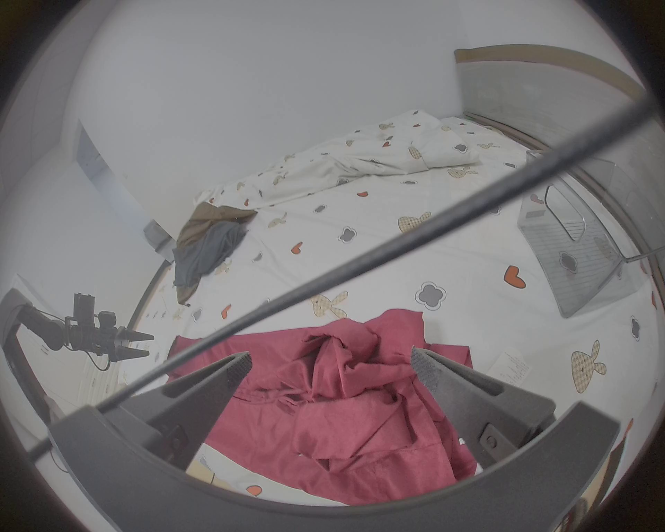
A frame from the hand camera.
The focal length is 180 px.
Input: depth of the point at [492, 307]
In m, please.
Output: Roughly 0.204 m
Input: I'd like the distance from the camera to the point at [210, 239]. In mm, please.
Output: Roughly 577 mm
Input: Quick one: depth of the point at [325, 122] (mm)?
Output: Roughly 873 mm
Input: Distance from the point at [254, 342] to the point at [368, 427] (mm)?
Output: Roughly 238 mm
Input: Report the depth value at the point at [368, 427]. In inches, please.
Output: Roughly 5.5 in
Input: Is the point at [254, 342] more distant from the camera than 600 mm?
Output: No
